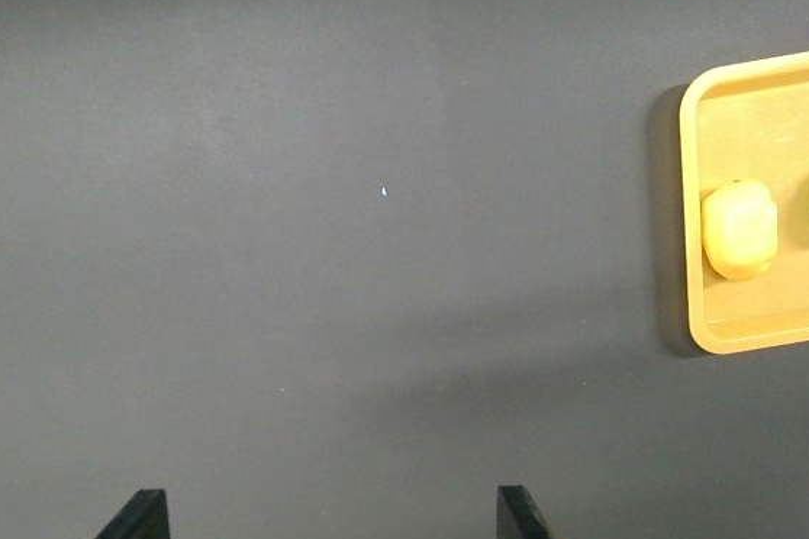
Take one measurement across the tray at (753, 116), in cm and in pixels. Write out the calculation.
Physical size ~ 26.2 cm
Edge pixels: (754, 61), (754, 348)
Size in the image = 348 - 61 = 287 px
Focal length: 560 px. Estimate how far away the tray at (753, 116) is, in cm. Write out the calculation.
Distance = focal length * physical size / size in the image = 560 * 26.2 / 287 = 51.1 cm
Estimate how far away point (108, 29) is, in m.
0.497
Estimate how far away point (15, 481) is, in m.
0.583
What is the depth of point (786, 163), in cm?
52.5
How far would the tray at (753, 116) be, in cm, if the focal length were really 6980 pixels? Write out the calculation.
Distance = focal length * physical size / size in the image = 6980 * 26.2 / 287 = 637.2 cm
